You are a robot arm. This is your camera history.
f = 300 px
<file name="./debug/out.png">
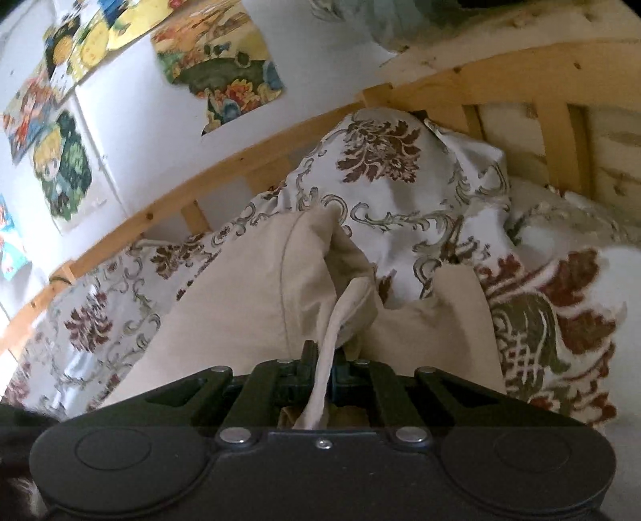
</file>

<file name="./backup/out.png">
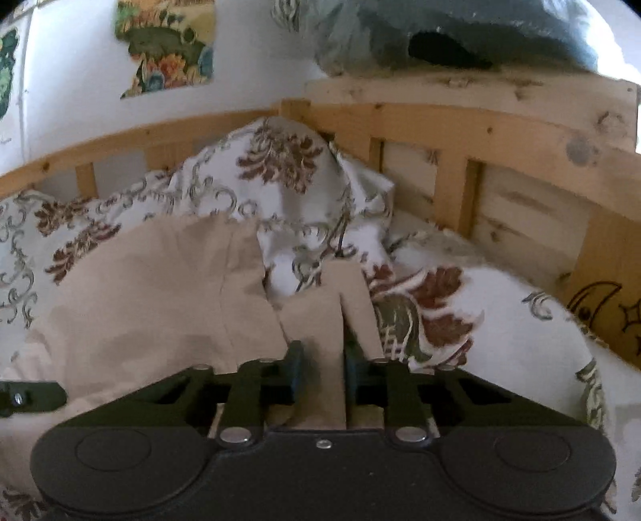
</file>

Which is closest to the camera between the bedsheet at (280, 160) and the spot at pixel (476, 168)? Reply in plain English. Pretty sure it's the spot at pixel (476, 168).
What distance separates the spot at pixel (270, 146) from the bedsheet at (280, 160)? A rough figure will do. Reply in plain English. Estimated: 2 inches.
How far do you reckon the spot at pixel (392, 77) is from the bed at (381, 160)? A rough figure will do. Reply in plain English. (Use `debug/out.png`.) Looks like 12 inches.
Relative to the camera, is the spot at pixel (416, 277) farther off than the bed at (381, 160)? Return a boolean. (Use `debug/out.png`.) False
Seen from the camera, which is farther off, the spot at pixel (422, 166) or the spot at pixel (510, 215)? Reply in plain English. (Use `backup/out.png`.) The spot at pixel (422, 166) sits farther back.
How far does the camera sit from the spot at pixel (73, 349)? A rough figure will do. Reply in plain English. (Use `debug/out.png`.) The depth is 18 inches.
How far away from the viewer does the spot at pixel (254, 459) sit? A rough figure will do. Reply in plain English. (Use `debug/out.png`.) 2 inches from the camera.
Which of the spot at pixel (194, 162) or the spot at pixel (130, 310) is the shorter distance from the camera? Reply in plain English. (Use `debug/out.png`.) The spot at pixel (130, 310) is closer.
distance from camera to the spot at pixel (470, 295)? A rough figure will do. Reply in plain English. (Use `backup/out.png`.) The depth is 7 inches.
